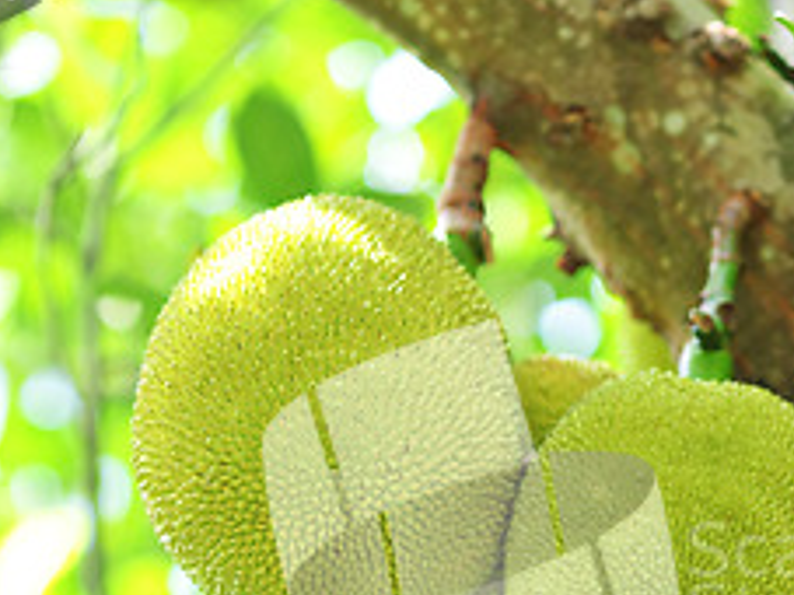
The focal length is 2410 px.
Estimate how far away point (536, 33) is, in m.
1.59
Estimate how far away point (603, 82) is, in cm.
158.6
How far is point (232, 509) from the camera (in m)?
1.33
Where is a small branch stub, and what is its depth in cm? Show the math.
Pixel: (718, 292)
Edges: (701, 376), (739, 194)
Apparent span = √((739 − 701)² + (376 − 194)²) = 186 px
Actual span ≈ 11.6 cm
Depth = focal length × actual span / apparent span = 2410 × 11.6 / 186 = 150.3 cm
